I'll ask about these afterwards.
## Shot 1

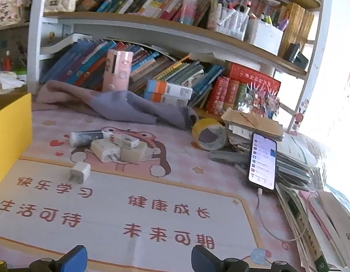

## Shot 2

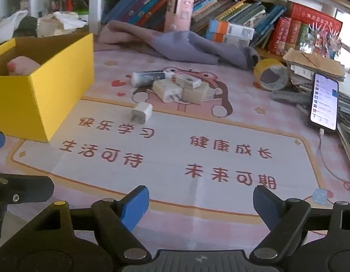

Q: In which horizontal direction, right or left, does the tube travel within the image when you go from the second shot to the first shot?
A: left
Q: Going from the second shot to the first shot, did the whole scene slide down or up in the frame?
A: down
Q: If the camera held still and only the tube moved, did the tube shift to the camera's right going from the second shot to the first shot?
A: no
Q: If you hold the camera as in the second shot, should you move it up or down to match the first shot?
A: up
